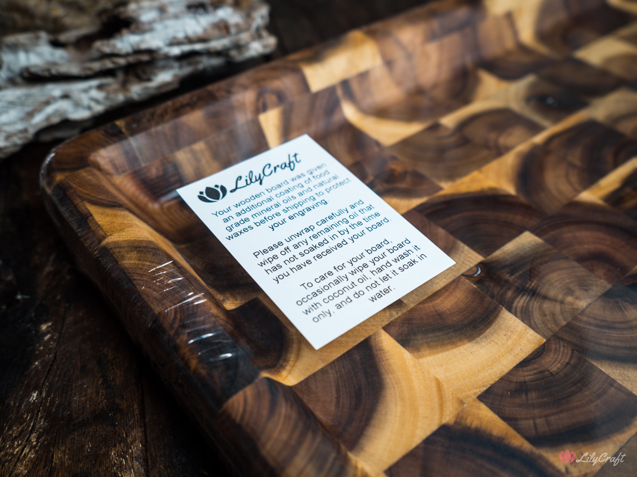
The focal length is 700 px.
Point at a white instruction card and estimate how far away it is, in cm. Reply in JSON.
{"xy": [315, 237], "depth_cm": 26.9}
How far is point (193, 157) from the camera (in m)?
0.296
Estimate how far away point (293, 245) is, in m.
0.266
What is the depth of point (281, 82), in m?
0.311
